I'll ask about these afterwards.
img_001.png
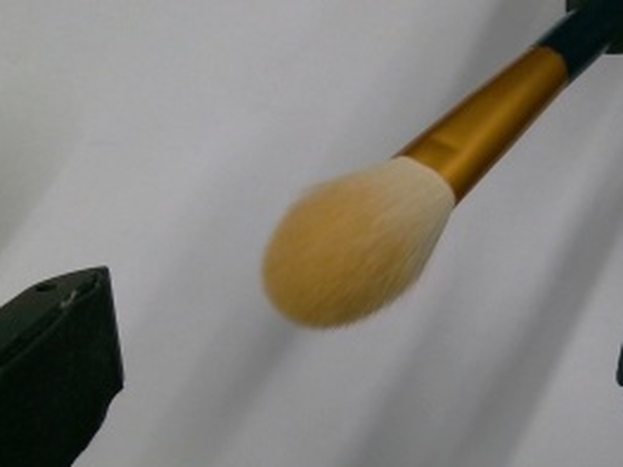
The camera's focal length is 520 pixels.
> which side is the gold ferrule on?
right
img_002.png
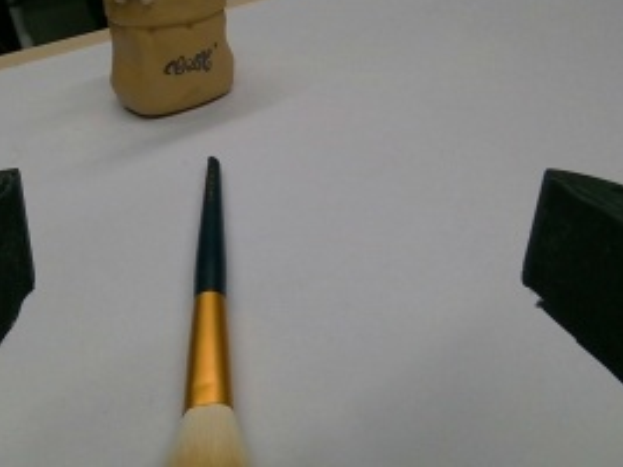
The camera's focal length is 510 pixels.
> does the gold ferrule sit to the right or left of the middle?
left
